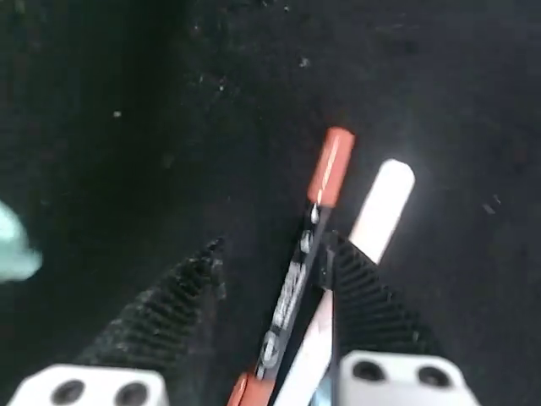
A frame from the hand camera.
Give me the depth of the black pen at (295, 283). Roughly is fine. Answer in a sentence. The black pen at (295, 283) has a depth from the camera of 5 inches.
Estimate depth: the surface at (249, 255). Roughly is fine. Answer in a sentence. Judging by eye, the surface at (249, 255) is 6 inches from the camera.
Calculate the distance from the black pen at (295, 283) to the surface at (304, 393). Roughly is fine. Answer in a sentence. Measured in 3D, the distance from the black pen at (295, 283) to the surface at (304, 393) is 2 inches.
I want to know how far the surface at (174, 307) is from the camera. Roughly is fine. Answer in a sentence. The picture puts the surface at (174, 307) at a depth of 4 inches.
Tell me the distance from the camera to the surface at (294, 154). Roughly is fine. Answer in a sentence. The surface at (294, 154) has a depth from the camera of 5 inches.
